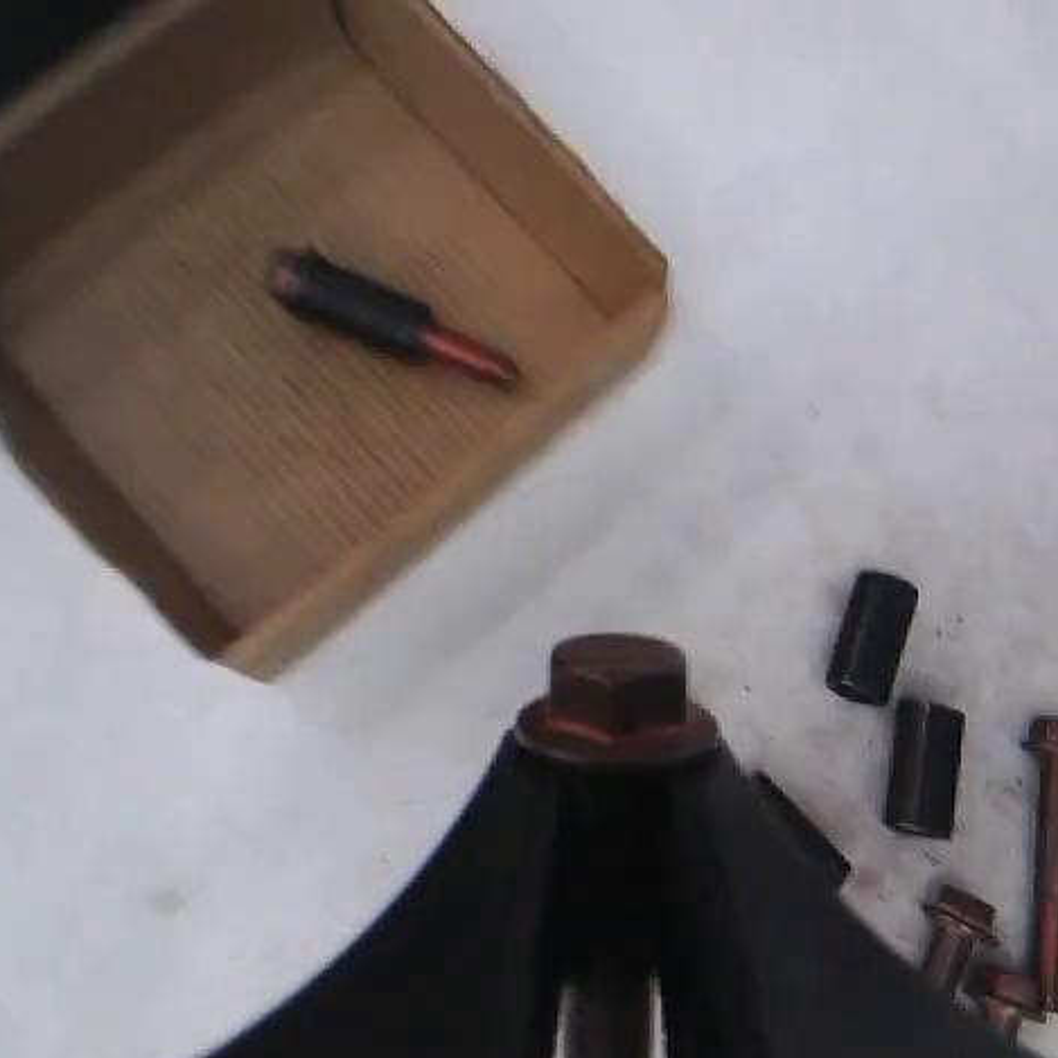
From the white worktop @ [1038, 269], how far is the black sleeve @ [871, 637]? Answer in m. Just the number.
0.135
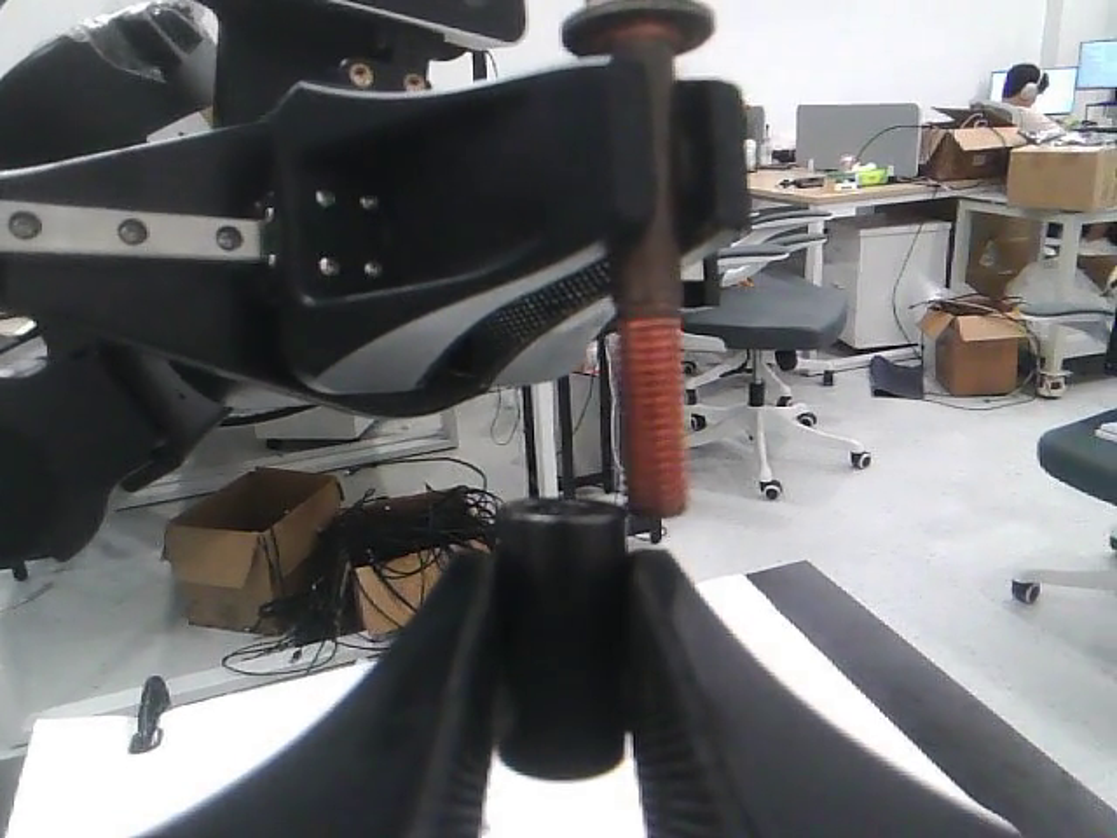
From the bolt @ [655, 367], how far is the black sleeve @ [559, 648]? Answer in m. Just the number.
0.037
